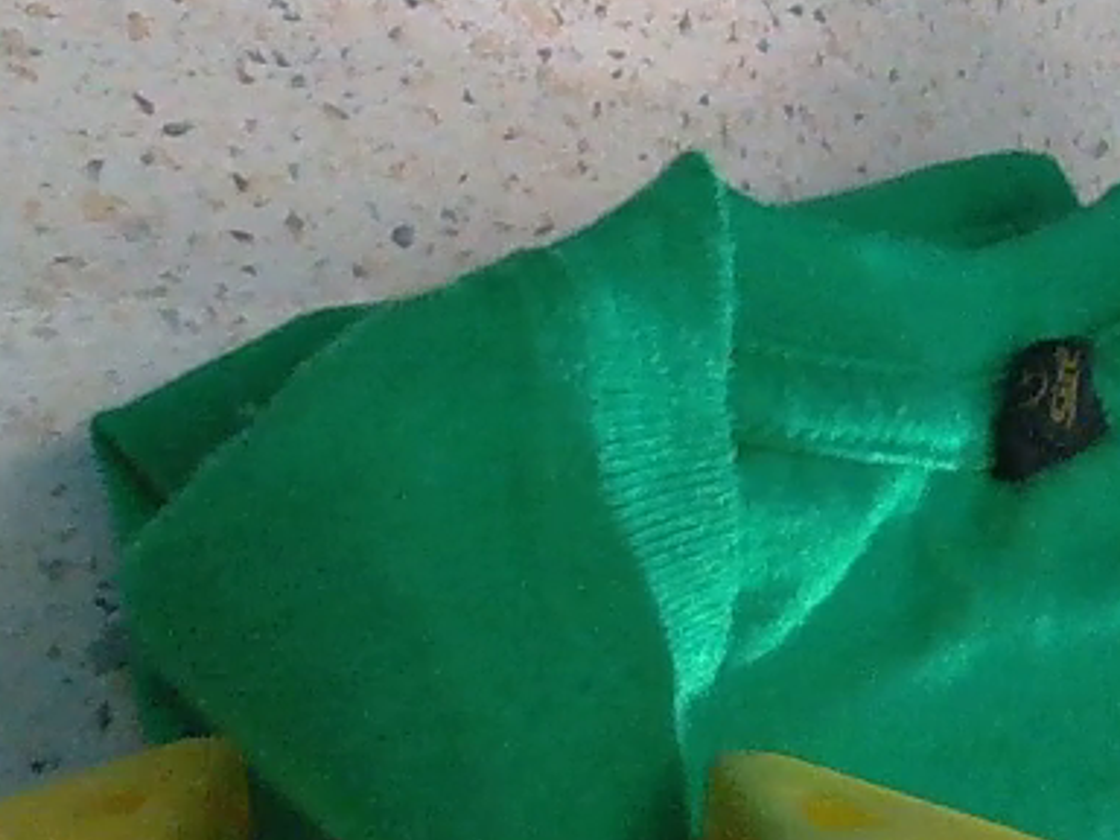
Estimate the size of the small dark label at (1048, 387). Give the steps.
True span ~ 1.7 cm
Edge pixels: (1048, 339), (1048, 468)
Apparent span = 468 - 339 = 129 px
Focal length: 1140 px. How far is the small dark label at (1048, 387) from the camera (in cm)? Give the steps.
Depth = focal length * true span / apparent span = 1140 * 1.7 / 129 = 15.0 cm
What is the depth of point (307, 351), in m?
0.129
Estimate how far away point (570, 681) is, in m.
0.086
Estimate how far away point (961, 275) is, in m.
0.143
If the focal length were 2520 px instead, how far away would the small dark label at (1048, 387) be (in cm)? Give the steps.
Depth = focal length * true span / apparent span = 2520 * 1.7 / 129 = 33.2 cm
